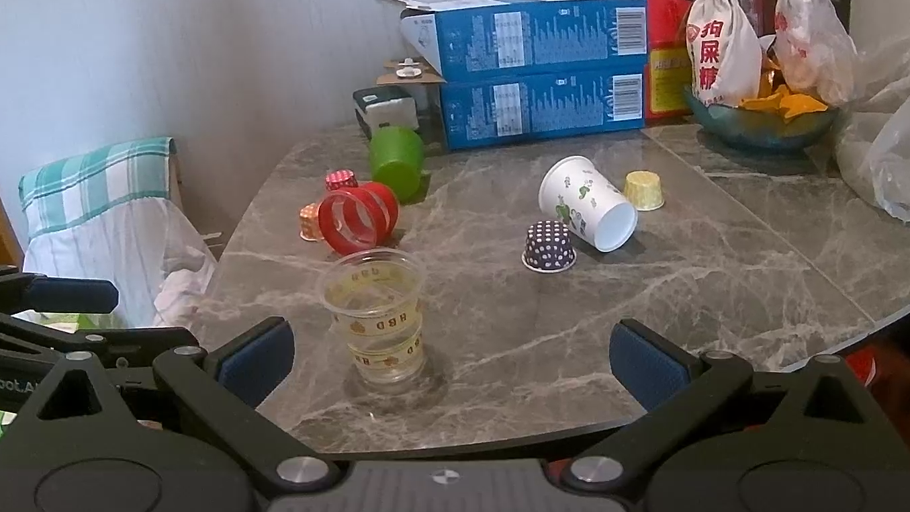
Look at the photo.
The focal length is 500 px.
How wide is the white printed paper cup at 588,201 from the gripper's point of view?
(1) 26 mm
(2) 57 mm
2
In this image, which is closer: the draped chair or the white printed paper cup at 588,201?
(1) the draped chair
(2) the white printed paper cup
2
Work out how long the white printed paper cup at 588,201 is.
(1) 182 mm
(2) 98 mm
2
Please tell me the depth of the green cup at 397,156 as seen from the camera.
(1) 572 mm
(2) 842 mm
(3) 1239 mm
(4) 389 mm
1
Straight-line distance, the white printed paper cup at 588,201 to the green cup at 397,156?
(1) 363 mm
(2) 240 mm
2
